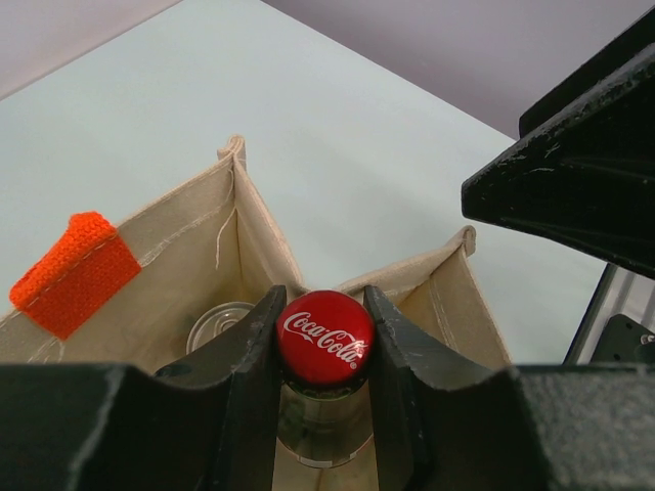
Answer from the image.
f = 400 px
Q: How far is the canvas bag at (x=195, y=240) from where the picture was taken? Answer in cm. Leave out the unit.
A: 18.5
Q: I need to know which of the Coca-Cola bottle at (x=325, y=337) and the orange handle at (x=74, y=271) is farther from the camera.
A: orange handle
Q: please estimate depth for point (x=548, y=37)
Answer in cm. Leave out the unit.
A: 47.9
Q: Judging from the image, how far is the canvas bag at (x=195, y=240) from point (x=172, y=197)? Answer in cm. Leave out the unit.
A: 3.2
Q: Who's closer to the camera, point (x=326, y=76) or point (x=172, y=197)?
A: point (x=172, y=197)
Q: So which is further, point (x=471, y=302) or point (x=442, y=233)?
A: point (x=442, y=233)
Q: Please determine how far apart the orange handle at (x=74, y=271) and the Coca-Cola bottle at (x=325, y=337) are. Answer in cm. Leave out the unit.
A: 9.7
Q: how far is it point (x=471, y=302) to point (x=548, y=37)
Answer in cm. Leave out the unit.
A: 47.6
